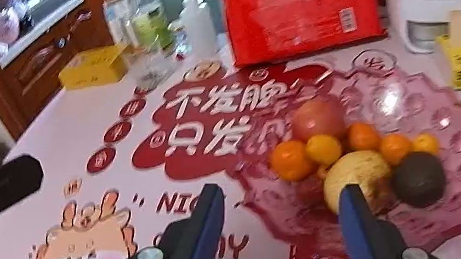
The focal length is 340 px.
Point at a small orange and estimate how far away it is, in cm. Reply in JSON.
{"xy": [290, 162], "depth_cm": 34.4}
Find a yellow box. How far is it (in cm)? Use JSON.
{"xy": [104, 65], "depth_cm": 67.5}
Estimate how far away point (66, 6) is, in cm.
153.3
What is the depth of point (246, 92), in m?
0.569
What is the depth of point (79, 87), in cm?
70.8
